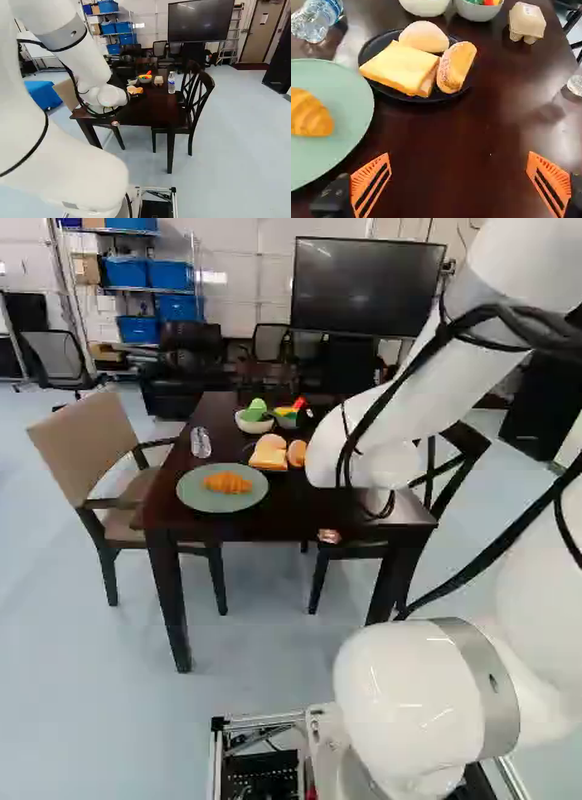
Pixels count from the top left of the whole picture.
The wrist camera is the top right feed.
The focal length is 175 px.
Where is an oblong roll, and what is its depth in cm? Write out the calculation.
Position in the image: (457, 66)
Edge pixels: (440, 59), (468, 72)
Size in the image = √((468 − 440)² + (72 − 59)²) = 31 px
True size ≈ 6.0 cm
Depth = focal length × true size ÷ size in the image = 175 × 6.0 ÷ 31 = 33.9 cm
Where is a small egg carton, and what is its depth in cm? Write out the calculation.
Position in the image: (526, 22)
Edge pixels: (508, 20), (545, 26)
Size in the image = √((545 − 508)² + (26 − 20)²) = 37 px
True size ≈ 11.0 cm
Depth = focal length × true size ÷ size in the image = 175 × 11.0 ÷ 37 = 52.0 cm
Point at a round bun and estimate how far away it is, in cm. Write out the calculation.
Position in the image: (425, 36)
Edge pixels: (403, 29), (448, 42)
Size in the image = √((448 − 403)² + (42 − 29)²) = 47 px
True size ≈ 10.3 cm
Depth = focal length × true size ÷ size in the image = 175 × 10.3 ÷ 47 = 38.4 cm
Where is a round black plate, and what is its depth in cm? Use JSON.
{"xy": [392, 89], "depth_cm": 32.5}
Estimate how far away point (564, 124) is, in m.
0.36
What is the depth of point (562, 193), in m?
0.12
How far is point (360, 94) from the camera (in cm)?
30.6
